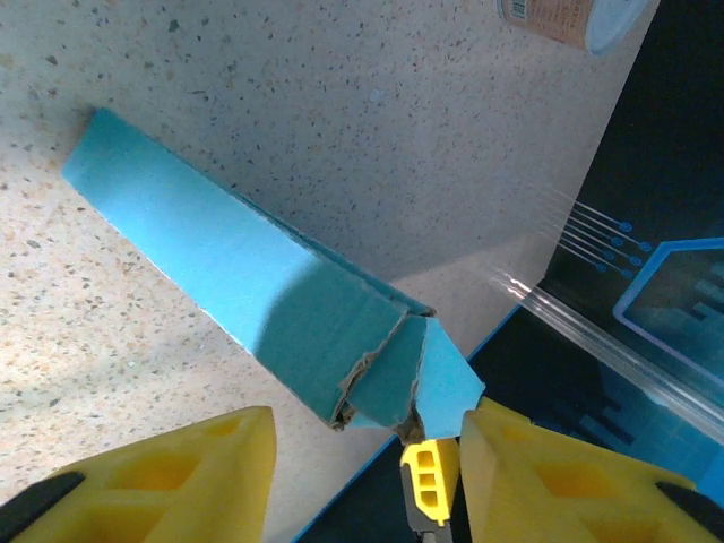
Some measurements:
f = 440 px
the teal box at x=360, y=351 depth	9cm.
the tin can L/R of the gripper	Right.
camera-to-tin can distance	24cm.
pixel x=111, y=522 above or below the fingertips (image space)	Below.
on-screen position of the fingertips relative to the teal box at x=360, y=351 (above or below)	Below.
